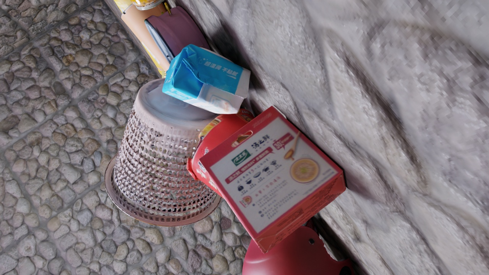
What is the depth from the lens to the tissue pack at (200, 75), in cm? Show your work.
Edge pixels: (170, 63), (246, 97)
Physical size parallel to the image plane ~ 10.9 cm
Size in pixels = sqrt((246 - 170)**2 + (97 - 63)**2) = 83 px
Focal length ~ 350 px
Distance = focal length * physical size / size in pixels = 350 * 10.9 / 83 = 46.0 cm
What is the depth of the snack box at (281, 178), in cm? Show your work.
Edge pixels: (240, 128), (308, 220)
Physical size parallel to the image plane ~ 12.9 cm
Size in pixels = sqrt((308 - 240)**2 + (220 - 128)**2) = 114 px
Distance = focal length * physical size / size in pixels = 350 * 12.9 / 114 = 39.6 cm
